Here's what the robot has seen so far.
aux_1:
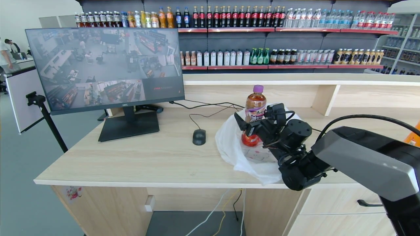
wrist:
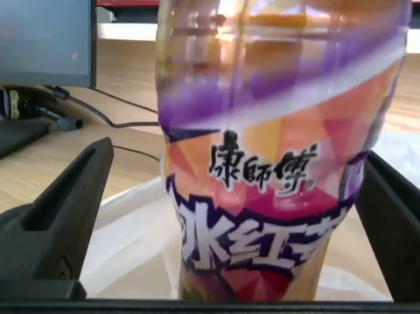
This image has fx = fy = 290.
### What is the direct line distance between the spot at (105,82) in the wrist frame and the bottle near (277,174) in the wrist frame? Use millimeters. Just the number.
513

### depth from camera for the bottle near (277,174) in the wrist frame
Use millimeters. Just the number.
60

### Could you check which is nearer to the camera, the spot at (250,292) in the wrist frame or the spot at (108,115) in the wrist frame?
spot at (250,292) in the wrist frame

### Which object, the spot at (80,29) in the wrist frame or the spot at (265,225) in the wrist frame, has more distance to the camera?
spot at (80,29) in the wrist frame

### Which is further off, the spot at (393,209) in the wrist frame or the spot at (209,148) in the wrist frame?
spot at (393,209) in the wrist frame

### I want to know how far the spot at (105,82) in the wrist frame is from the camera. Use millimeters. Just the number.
510

